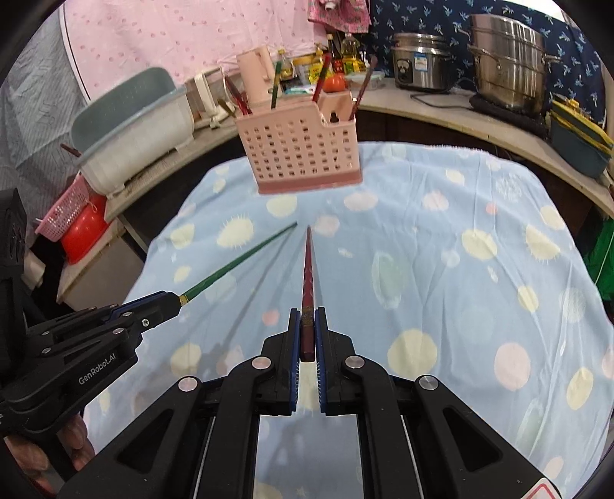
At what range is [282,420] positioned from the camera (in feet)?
0.561

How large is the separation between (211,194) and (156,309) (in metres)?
0.360

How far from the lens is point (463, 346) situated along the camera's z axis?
0.174 m

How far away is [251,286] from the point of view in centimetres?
27.9

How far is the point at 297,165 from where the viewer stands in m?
0.362

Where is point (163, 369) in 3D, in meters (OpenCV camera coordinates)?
(-0.172, 0.131, 0.219)

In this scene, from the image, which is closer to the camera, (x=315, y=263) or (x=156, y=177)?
(x=315, y=263)

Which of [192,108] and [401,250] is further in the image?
[192,108]

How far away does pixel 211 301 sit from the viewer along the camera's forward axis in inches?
10.82

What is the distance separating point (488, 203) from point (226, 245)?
392 millimetres

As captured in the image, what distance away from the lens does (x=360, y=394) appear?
6.3 centimetres

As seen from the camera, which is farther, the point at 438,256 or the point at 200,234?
the point at 200,234

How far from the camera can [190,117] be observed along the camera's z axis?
0.573 m

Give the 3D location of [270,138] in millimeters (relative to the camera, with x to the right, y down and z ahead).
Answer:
(-60, -186, 332)

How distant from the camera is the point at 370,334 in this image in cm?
21.0

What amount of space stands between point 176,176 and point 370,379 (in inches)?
36.89

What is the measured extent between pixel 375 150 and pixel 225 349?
1.333 feet
